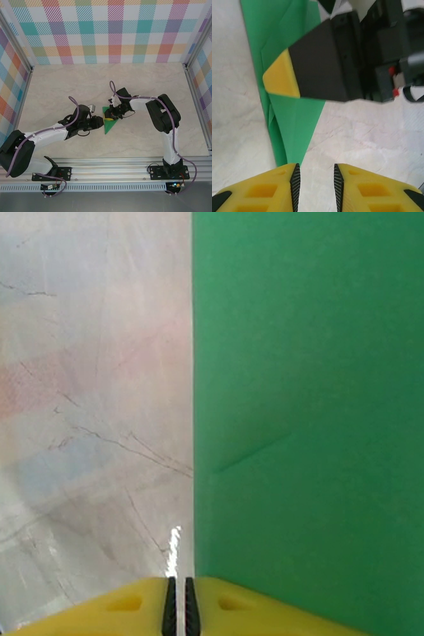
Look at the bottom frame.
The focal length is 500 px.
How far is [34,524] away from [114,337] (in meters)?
0.119

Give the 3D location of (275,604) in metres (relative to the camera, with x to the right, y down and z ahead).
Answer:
(0.010, 0.028, 0.078)

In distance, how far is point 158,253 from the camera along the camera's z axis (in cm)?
7.8

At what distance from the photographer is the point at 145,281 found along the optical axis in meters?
0.083

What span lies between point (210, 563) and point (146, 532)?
27 mm

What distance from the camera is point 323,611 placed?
0.073m

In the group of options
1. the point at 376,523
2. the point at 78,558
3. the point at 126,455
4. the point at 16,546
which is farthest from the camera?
the point at 16,546

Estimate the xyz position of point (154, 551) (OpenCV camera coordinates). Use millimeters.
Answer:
(-13, 29, 114)

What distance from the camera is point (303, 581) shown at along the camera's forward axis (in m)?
0.075

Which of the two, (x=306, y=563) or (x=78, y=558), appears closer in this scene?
(x=306, y=563)

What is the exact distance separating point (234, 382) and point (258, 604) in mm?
35

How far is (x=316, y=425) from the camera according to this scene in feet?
0.209

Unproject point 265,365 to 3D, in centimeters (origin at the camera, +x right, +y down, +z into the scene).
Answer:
(0.7, -0.8, 6.7)

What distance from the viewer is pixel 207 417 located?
79 mm

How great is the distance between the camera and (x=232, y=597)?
81 mm

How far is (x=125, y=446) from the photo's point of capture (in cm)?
10.9

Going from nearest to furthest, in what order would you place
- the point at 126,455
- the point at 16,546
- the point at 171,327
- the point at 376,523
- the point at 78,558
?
the point at 376,523 → the point at 171,327 → the point at 126,455 → the point at 78,558 → the point at 16,546

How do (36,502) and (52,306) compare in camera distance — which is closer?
(52,306)

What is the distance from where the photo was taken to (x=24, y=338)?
0.442ft

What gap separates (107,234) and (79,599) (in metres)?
0.133

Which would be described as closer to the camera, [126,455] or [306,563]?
[306,563]

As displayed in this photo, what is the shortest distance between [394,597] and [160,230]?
6.1cm

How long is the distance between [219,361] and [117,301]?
0.030 meters
